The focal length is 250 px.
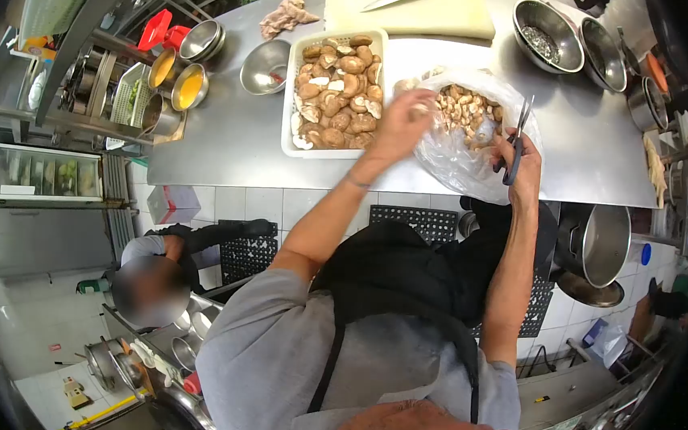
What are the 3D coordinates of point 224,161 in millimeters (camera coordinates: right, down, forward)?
(-359, -158, 675)

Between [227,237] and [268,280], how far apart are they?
1.429 metres

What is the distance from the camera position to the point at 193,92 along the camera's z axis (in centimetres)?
67.4

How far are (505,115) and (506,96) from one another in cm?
4.8

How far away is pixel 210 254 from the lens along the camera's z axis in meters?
1.500

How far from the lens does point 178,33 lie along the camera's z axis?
0.578 m

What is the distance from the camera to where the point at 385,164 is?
36.3 centimetres

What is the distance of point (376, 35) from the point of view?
457 mm

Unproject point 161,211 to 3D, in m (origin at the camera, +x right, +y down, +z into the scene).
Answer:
(-1.218, -0.006, 1.337)

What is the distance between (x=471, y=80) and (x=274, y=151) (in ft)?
1.723

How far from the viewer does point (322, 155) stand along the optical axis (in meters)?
0.492

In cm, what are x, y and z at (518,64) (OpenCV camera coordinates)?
(46.9, -38.0, 43.8)

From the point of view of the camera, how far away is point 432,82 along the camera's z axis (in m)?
0.409

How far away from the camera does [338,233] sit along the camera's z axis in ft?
1.365

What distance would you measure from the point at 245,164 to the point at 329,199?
390 mm

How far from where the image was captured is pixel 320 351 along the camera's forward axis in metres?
0.208
